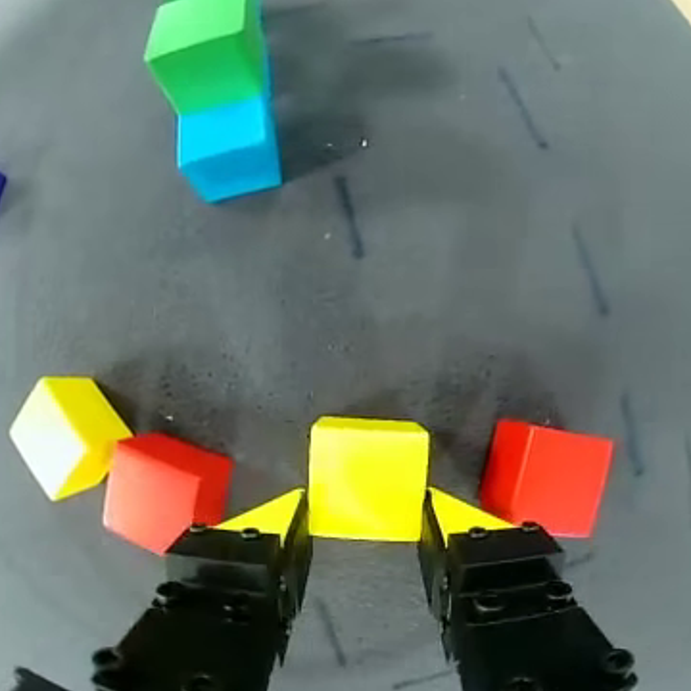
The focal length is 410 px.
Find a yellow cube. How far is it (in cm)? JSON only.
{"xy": [369, 461], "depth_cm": 9.8}
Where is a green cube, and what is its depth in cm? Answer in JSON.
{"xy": [206, 35], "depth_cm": 7.7}
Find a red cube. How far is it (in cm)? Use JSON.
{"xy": [544, 476], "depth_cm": 9.8}
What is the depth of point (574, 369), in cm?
13.3
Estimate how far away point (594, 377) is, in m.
0.133
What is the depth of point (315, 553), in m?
0.124
